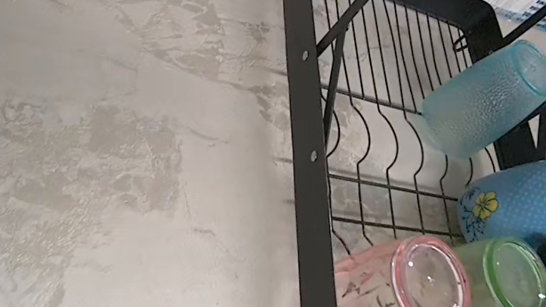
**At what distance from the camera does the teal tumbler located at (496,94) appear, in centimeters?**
48.5 cm from the camera.

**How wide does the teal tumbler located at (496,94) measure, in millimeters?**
72 mm

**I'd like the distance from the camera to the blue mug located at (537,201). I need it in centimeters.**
Maybe 45.1 cm.

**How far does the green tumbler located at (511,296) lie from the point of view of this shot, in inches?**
14.5 in, roughly.

